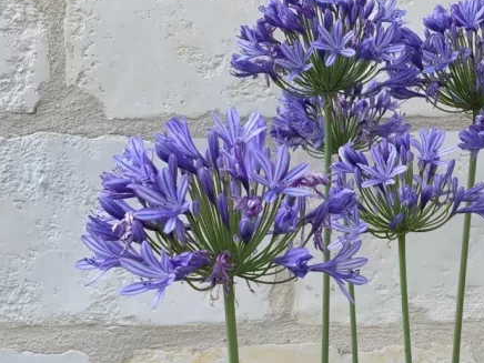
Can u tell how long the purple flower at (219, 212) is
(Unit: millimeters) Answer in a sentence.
Based on the photo, the length of the purple flower at (219, 212) is estimated at 215 mm.
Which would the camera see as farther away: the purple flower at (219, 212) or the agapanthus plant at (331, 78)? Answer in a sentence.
Of the two, the purple flower at (219, 212) and the agapanthus plant at (331, 78), the farther is the agapanthus plant.
